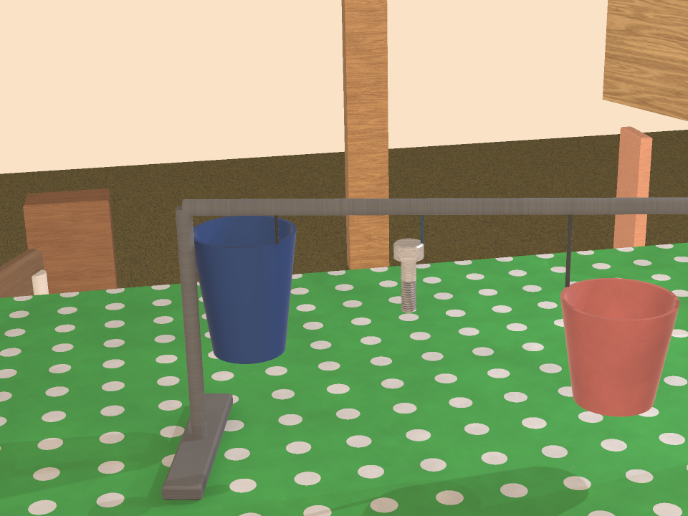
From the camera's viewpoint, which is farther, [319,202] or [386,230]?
[386,230]

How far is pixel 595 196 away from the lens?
4.795 m

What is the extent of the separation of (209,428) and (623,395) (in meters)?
0.335

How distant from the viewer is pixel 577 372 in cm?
85.8

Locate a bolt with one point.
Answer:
[408, 260]

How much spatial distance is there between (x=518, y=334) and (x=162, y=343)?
354 millimetres

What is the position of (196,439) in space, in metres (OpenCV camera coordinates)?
(-0.119, 0.147, 0.936)

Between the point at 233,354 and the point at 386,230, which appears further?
the point at 386,230

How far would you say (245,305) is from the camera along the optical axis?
0.894 metres

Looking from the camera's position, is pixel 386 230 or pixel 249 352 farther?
pixel 386 230

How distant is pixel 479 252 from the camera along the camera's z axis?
4.169m

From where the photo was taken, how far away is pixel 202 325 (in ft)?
3.908

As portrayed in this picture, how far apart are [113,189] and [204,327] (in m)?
3.973

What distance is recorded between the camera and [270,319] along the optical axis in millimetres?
907

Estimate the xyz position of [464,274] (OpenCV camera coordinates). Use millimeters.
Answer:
(137, 19, 1316)

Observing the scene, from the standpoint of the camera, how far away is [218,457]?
0.932m

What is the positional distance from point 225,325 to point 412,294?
14.8 centimetres

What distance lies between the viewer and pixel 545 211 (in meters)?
0.856
